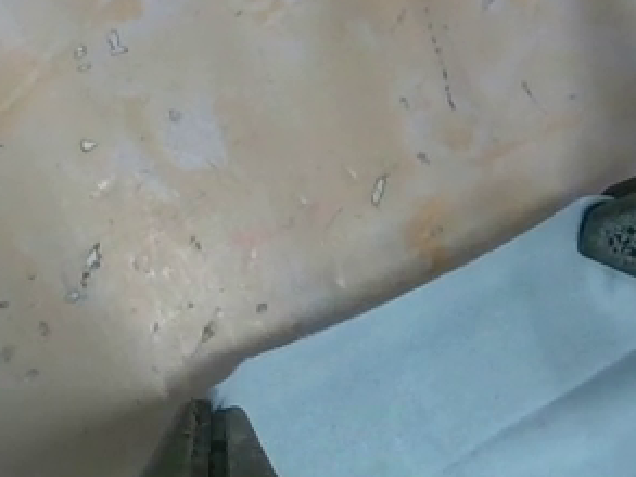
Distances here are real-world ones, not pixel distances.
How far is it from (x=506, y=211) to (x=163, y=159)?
0.257ft

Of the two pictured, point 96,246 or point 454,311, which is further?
point 454,311

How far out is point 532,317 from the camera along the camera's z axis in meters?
0.19

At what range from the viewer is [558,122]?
199 mm

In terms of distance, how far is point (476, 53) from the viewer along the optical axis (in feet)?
0.62

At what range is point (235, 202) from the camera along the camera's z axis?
0.16 meters

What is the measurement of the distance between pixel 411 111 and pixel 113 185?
2.57 inches

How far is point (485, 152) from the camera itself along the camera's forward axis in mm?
188

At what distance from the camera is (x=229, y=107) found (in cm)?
15.8

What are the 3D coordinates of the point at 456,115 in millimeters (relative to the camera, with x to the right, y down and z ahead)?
(28, -25, 185)

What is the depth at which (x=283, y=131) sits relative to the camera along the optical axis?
164 millimetres

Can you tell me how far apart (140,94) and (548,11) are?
99mm

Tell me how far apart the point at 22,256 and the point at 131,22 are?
46 millimetres

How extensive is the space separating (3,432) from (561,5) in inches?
5.95

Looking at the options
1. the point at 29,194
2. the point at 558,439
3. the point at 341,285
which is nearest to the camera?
the point at 29,194

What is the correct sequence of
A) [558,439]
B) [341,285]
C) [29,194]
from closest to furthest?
[29,194] < [341,285] < [558,439]

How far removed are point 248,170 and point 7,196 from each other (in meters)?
0.04

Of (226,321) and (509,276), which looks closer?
(226,321)

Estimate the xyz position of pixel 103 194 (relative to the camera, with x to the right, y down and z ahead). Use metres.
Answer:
(-0.037, -0.008, 0.145)

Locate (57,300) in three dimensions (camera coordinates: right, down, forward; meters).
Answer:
(-0.044, 0.010, 0.139)

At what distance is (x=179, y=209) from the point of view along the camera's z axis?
152 millimetres

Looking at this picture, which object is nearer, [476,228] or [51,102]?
[51,102]

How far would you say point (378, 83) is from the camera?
0.17 meters
